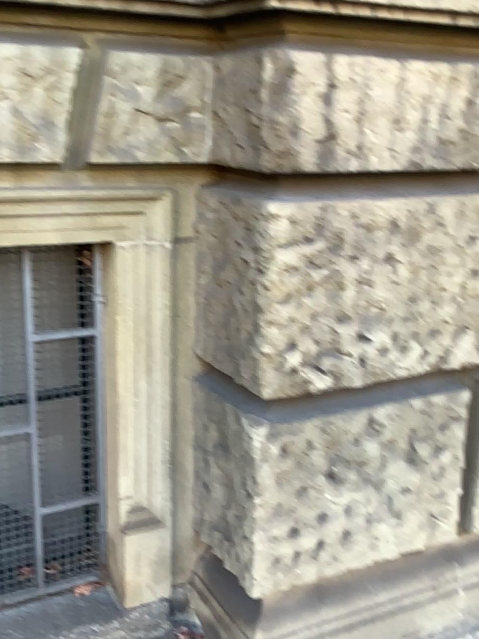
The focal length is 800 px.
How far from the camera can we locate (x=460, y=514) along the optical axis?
87.1 inches

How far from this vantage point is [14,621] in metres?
2.15

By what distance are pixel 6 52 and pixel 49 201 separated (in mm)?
337

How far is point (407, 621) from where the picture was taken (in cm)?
220

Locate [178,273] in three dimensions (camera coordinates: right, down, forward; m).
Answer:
(-0.16, -0.12, 2.07)

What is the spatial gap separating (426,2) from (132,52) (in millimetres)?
648

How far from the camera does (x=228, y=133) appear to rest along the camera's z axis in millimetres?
1823

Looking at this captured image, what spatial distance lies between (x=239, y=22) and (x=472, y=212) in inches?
28.3

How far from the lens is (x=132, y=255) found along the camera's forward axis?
6.50 feet

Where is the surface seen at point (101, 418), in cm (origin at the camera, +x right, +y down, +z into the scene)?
(-36, 26, 216)

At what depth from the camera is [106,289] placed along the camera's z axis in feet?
6.65

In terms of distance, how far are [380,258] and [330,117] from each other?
35cm

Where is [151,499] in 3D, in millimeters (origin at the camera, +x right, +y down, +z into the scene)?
(-237, 486, 2189)

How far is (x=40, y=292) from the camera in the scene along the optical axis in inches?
80.8

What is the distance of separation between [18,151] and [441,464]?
131cm

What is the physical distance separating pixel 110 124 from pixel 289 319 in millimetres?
593

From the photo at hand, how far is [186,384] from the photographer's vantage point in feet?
7.06

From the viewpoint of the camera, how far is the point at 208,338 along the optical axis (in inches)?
81.5
